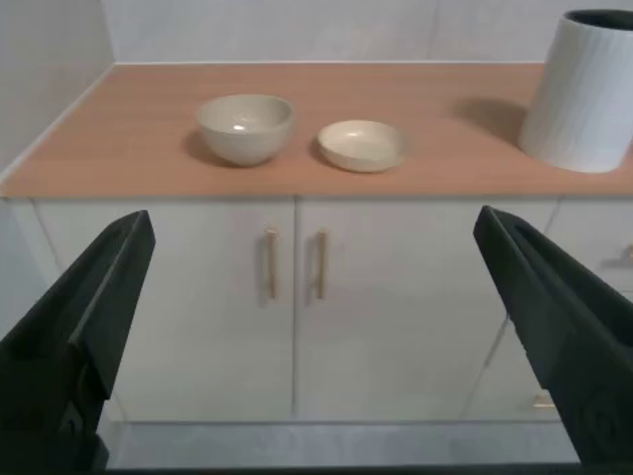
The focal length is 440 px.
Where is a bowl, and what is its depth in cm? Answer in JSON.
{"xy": [245, 120], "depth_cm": 68.5}
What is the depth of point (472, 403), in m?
0.96
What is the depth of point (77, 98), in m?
0.83
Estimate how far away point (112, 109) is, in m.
0.81
